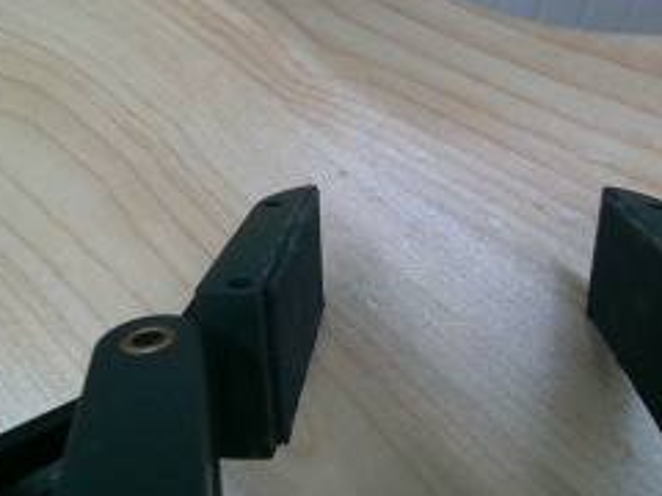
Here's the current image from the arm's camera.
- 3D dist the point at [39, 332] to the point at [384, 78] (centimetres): 8.4
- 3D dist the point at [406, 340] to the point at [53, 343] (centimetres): 6.2
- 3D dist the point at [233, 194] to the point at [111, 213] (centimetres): 2.4
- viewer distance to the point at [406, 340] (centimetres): 10.6
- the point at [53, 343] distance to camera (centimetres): 11.4
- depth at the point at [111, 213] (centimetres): 12.4
